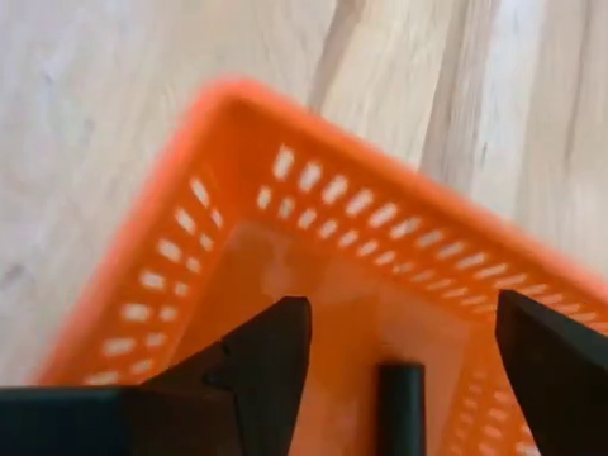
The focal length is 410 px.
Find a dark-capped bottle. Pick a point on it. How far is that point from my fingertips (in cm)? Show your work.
Where the fingertips would meet: pixel (402, 304), depth ≈ 11.0 cm
Dark-capped bottle: pixel (400, 404), depth ≈ 13.2 cm
Ahead = object depth − fingertip depth = 13.2 − 11.0 = 2.2 cm
Right of the fingertips ≈ 0.2 cm
Down from the fingertips ≈ 3.7 cm
Distance = √(ahead² + right² + down²) = √(2.2² + 0.2² + 3.7²) = 4.3 cm
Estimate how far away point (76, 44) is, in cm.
12.1
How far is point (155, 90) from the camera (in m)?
0.127
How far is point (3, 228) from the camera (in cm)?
10.9
